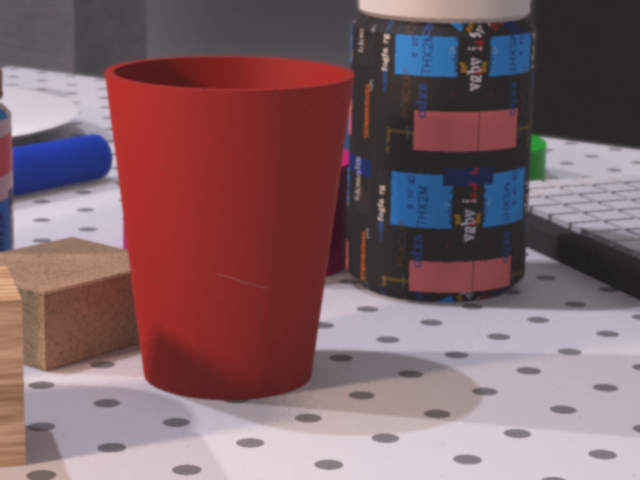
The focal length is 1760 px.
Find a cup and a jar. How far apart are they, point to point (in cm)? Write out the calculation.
Cup: at (228, 215), depth ≈ 58.4 cm
Jar: at (440, 147), depth ≈ 71.6 cm
Difference across the image ≈ 8.5 cm
Depth difference = 71.6 - 58.4 = 13.2 cm
Total distance = sqrt(difference across the image^2 + depth difference^2) = sqrt(8.5^2 + 13.2^2) = 15.7 cm
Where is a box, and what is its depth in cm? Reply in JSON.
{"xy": [73, 300], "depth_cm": 63.9}
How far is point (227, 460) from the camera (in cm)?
55.0
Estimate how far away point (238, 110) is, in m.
0.57
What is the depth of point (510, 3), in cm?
71.6
